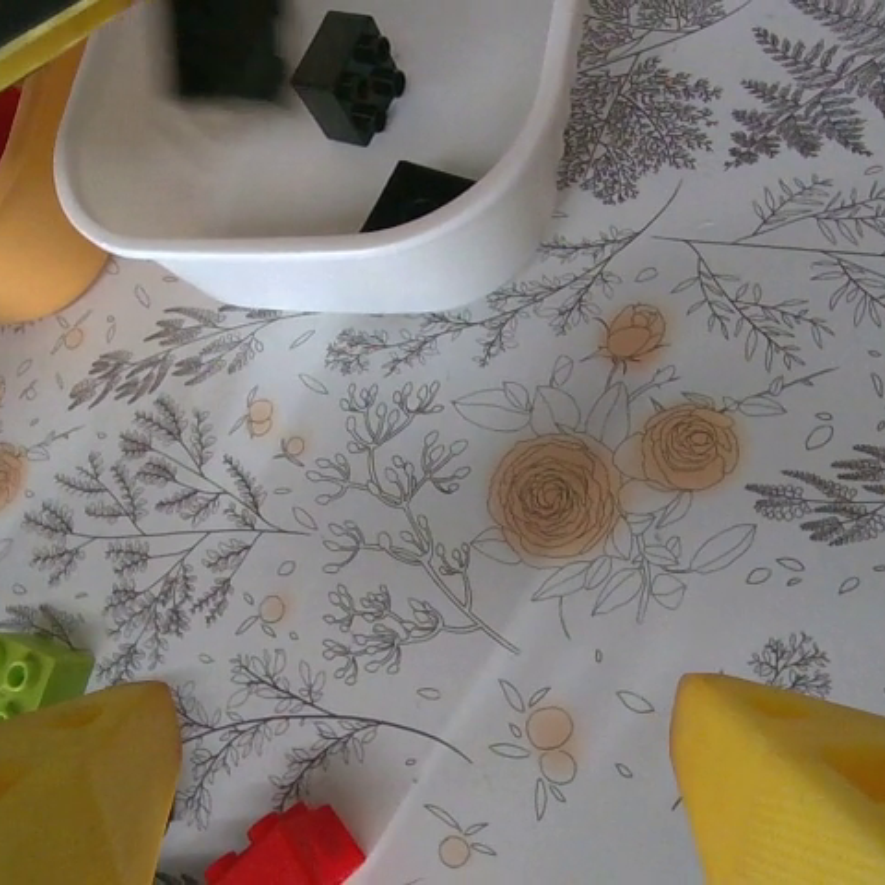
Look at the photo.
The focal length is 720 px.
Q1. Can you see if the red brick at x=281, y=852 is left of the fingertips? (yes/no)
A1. yes

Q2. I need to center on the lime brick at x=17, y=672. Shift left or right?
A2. left

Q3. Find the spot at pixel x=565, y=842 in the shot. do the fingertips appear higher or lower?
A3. higher

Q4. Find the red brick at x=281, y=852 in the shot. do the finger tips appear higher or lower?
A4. higher

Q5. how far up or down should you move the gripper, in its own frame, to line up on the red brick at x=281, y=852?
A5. 4.0 in down

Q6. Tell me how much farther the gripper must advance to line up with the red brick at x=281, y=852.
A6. 2.1 in

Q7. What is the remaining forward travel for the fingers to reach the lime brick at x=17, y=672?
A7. 4.4 in

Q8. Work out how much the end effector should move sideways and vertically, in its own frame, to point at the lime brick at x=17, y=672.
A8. 5.1 in to the left, 3.7 in down

